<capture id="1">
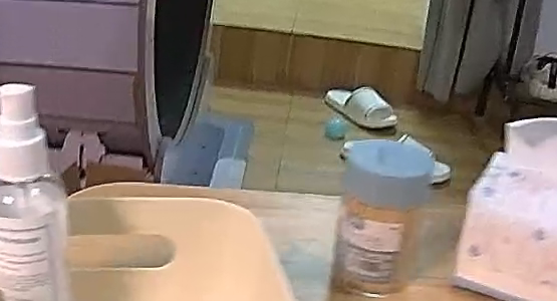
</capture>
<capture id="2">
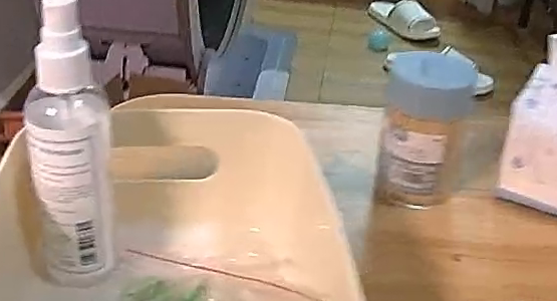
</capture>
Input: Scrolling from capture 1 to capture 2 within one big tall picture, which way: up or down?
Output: Down.
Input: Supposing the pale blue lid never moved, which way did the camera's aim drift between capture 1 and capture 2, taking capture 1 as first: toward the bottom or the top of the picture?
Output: The bottom.
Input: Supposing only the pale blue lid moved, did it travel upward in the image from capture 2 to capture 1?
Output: No.
